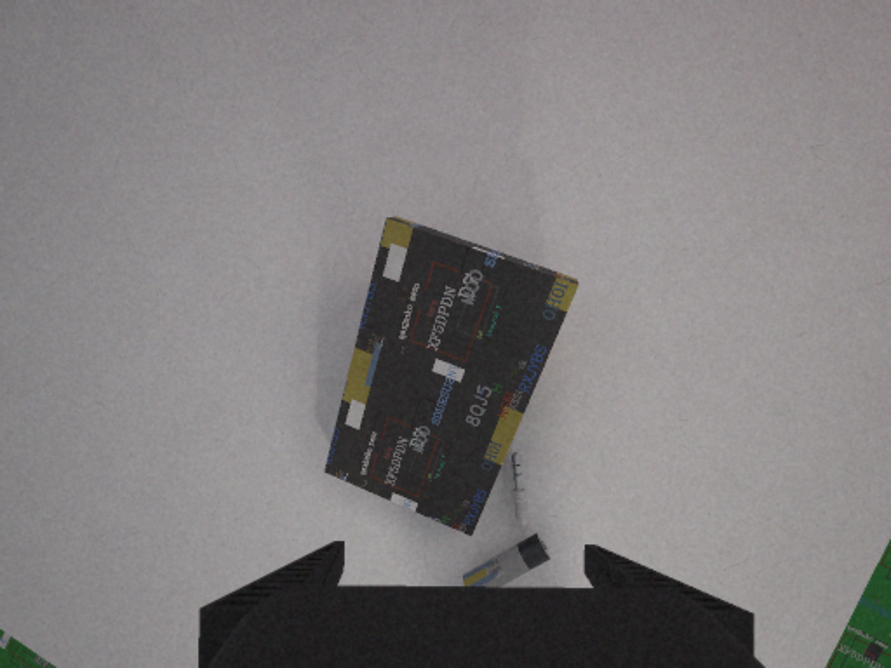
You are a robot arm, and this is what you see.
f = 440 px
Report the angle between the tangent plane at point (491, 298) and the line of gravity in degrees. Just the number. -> 69
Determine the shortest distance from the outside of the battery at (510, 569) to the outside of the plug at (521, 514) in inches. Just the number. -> 0.3
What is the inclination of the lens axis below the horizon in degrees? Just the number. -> 83
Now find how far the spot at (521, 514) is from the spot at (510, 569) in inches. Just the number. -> 1.6
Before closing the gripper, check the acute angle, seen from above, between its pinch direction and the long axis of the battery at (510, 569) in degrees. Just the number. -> 32
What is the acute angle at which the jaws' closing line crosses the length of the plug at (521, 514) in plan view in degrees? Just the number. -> 83
